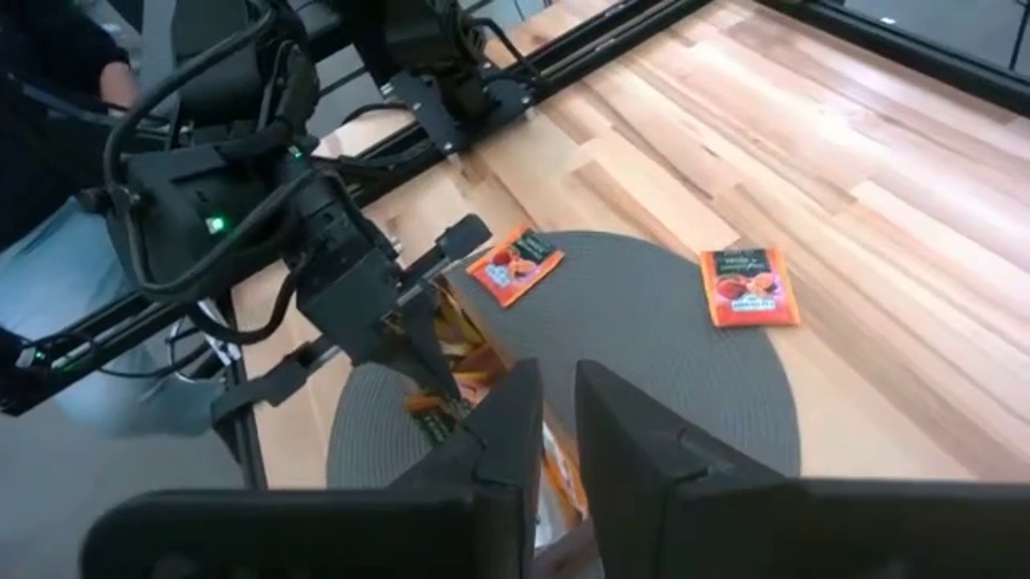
The z-distance from the camera to the orange sachet located at (x=749, y=291) is 42 cm.
The real width of the orange sachet located at (x=749, y=291) is roughly 7 cm.
